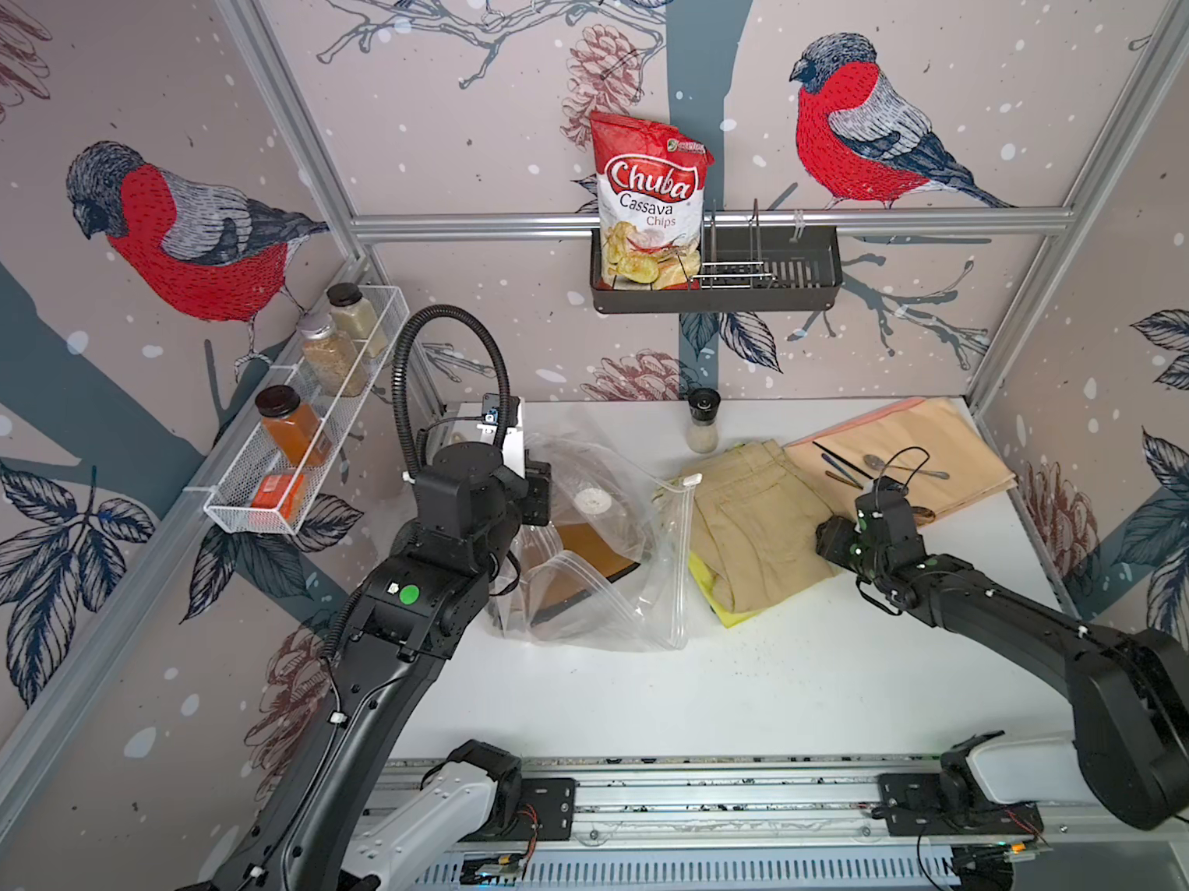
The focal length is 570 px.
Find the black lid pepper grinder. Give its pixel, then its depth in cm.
(703, 401), 107.8 cm
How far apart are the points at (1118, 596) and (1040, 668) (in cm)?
53.5
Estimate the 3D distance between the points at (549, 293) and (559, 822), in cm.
87.2
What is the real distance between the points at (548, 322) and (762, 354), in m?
0.454
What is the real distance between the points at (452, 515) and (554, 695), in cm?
50.7
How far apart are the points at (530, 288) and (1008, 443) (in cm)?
101.7
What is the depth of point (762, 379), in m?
1.257
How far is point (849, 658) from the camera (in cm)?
87.7
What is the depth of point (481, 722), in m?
0.840
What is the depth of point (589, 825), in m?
0.739
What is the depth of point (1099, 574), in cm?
92.6
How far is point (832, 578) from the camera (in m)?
0.902
